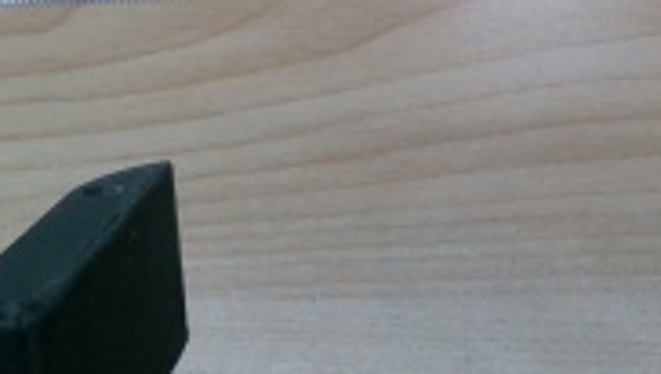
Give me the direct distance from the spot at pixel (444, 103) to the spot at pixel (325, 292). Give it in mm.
51 mm
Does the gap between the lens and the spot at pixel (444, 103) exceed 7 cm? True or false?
True
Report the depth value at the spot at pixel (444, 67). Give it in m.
0.18 m
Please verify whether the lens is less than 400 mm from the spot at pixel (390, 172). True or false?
True
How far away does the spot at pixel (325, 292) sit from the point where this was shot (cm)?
15 cm
